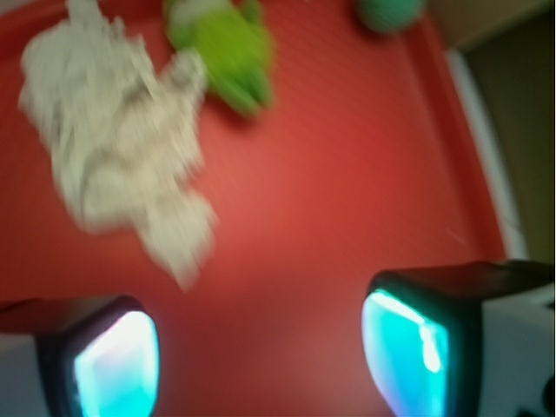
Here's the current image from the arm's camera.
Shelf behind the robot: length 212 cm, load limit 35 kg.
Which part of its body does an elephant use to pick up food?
An elephant uses its trunk to pick up food.

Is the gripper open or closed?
The gripper is open, with a wide gap between its fingers.

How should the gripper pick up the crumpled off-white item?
Pinch it gently near its middle and lift slowly, since it looks soft and could sag or snag.

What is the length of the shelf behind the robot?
212 cm

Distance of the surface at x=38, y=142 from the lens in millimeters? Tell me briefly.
Approximately 133 mm.

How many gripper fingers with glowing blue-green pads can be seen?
There are two gripper fingers with glowing pads.

